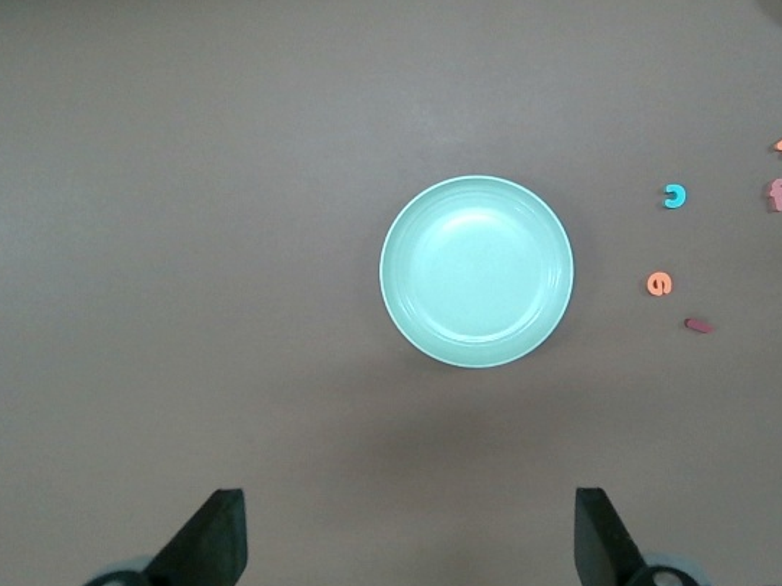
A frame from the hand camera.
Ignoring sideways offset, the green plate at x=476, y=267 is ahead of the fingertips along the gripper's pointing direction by 0.433 m.
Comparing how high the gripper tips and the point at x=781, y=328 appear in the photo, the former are lower.
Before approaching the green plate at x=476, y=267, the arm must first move 0.041 m right and 0.047 m up.
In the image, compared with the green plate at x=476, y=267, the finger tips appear lower.
